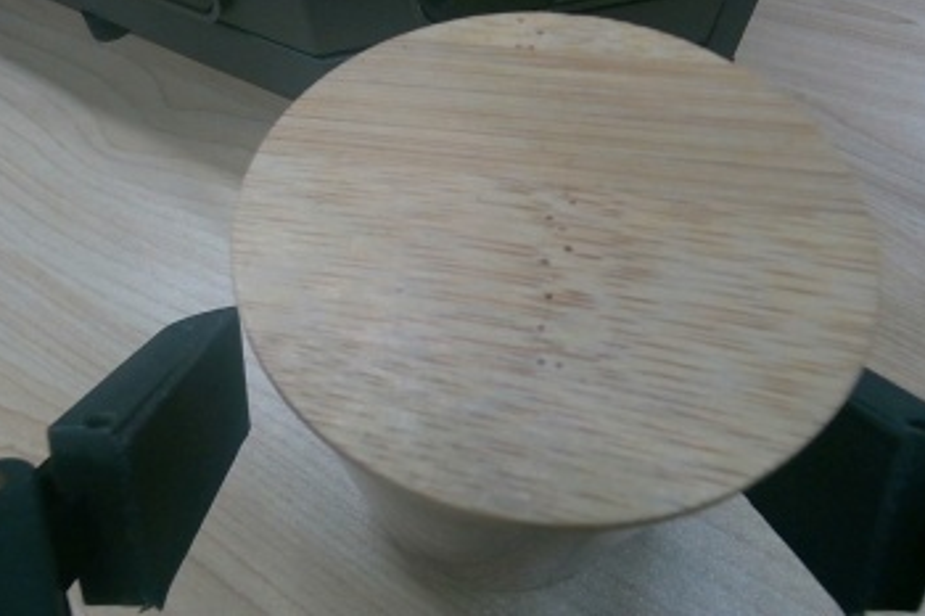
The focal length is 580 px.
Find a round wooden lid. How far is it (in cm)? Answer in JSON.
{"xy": [558, 252], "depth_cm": 5.4}
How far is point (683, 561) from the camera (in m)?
0.110
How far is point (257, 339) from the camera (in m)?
0.051
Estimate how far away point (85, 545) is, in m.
0.061
